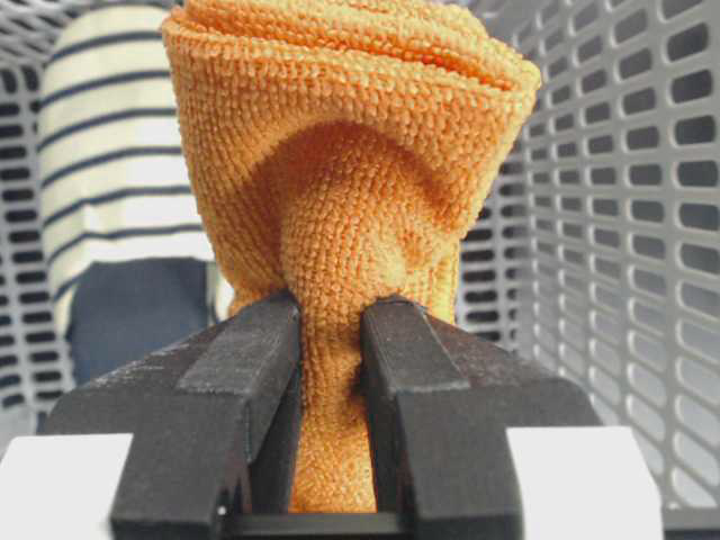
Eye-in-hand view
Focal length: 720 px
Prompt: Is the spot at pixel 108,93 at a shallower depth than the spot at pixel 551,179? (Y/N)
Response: Y

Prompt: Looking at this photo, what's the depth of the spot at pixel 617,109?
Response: I'd estimate 335 mm.

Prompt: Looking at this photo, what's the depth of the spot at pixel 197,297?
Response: 416 mm, roughly.

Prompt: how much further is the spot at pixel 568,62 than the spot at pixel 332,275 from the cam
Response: That's about 245 mm.

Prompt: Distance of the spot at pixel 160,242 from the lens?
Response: Roughly 361 mm.

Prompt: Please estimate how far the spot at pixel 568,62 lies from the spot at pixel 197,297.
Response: ~244 mm

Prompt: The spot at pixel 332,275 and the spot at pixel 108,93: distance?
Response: I'd say 270 mm.

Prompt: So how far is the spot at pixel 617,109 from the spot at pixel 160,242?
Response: Straight line: 231 mm.

